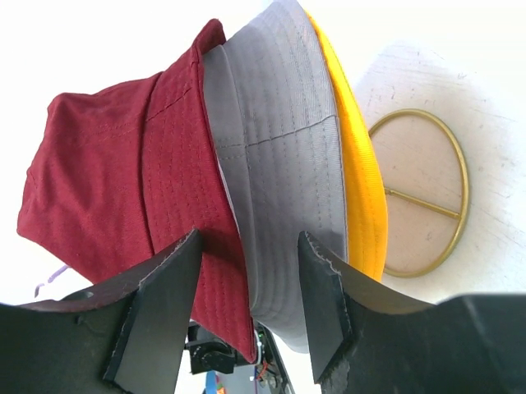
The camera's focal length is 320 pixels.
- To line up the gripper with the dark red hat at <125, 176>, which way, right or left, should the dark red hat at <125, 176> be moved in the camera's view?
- right
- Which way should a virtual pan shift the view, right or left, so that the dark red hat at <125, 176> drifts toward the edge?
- right
